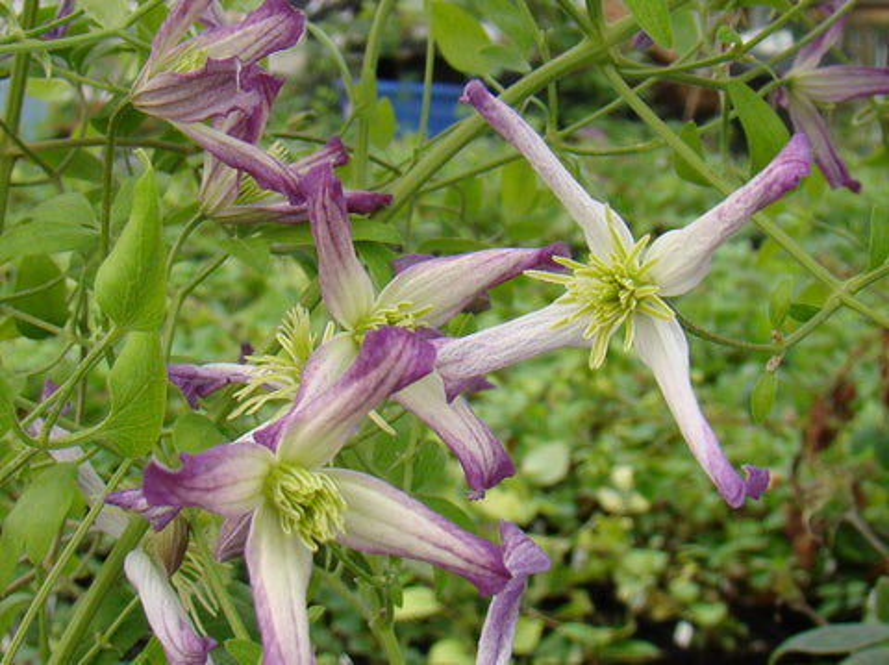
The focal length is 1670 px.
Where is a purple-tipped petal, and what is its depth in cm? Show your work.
Position in the image: (462, 278)
Edge pixels: (378, 302), (567, 249)
Size in pixels = sqrt((567 - 378)**2 + (302 - 249)**2) = 196 px
Actual size ~ 1.9 cm
Depth = focal length * actual size / size in pixels = 1670 * 1.9 / 196 = 16.2 cm
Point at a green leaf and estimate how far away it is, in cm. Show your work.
Position in the image: (136, 265)
Edge pixels: (128, 326), (149, 169)
Size in pixels = sqrt((149 - 128)**2 + (326 - 169)**2) = 158 px
Actual size ~ 1.3 cm
Depth = focal length * actual size / size in pixels = 1670 * 1.3 / 158 = 13.7 cm
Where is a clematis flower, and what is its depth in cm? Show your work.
Position in the image: (623, 289)
Edge pixels: (471, 82), (767, 482)
Size in pixels = sqrt((767 - 471)**2 + (482 - 82)**2) = 498 px
Actual size ~ 4.5 cm
Depth = focal length * actual size / size in pixels = 1670 * 4.5 / 498 = 15.1 cm
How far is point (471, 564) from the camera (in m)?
0.139
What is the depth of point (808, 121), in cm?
20.8
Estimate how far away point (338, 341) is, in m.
0.151
